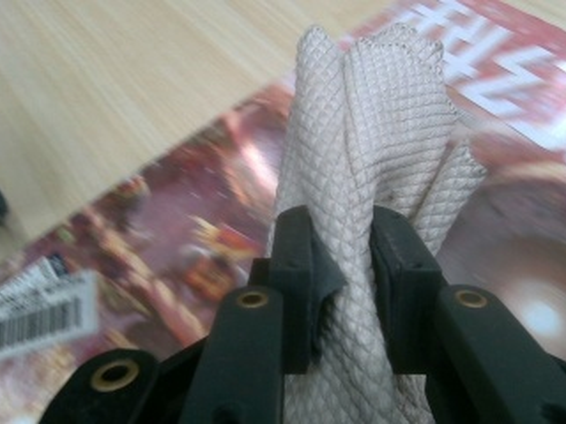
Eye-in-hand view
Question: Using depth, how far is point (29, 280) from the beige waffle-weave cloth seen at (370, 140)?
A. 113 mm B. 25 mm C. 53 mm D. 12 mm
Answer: A.

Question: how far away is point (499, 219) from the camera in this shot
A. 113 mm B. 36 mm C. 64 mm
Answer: A.

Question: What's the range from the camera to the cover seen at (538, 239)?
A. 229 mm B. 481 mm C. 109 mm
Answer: C.

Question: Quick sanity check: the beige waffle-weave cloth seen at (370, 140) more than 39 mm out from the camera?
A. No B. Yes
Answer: B.

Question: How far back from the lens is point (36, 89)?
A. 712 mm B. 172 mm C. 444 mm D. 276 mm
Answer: B.

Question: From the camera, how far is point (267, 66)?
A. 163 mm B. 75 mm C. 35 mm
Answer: A.

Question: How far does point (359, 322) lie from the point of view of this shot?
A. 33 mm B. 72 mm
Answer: B.

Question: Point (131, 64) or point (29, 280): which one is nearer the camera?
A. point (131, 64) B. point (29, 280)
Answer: B.

